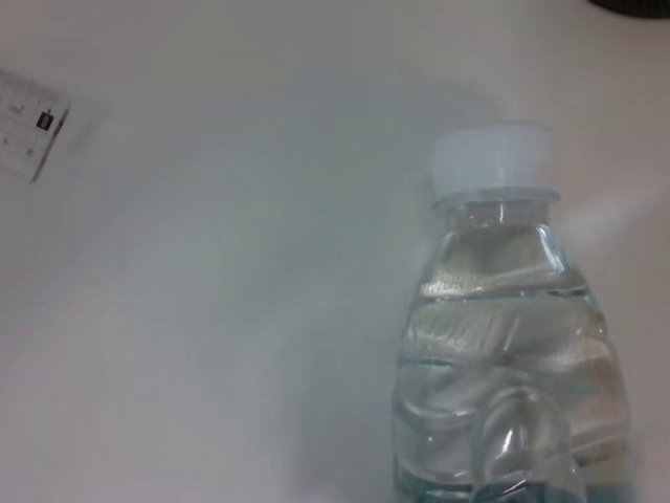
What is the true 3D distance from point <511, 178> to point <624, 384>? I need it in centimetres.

Approx. 7.0 cm

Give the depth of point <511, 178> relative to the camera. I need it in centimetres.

Approx. 19.7 cm

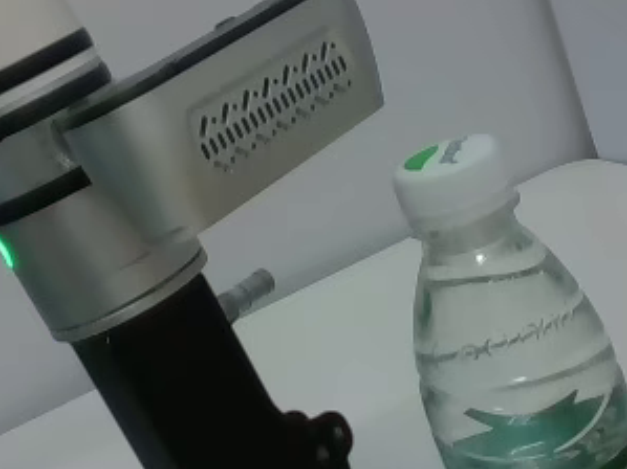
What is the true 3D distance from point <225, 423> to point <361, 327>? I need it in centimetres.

Approx. 35.7 cm

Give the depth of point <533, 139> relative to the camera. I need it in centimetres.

Approx. 89.7 cm

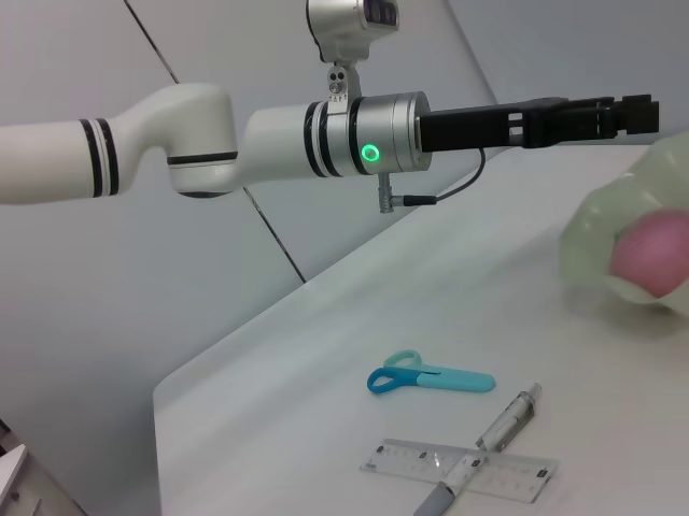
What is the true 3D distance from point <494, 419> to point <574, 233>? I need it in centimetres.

Approx. 15.5 cm

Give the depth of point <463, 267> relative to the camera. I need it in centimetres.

Approx. 66.8 cm

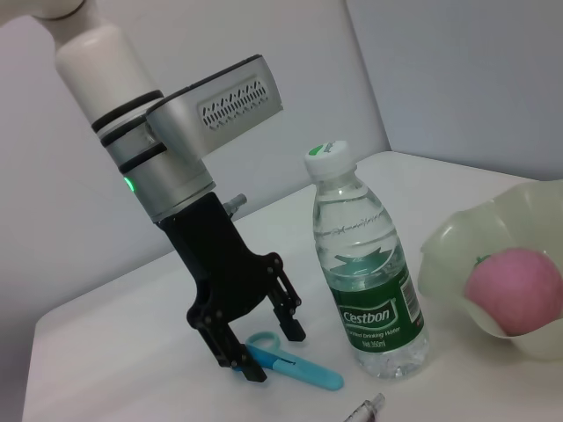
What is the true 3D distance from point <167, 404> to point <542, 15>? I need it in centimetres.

Approx. 50.2 cm

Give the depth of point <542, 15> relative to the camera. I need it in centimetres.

Approx. 51.7 cm

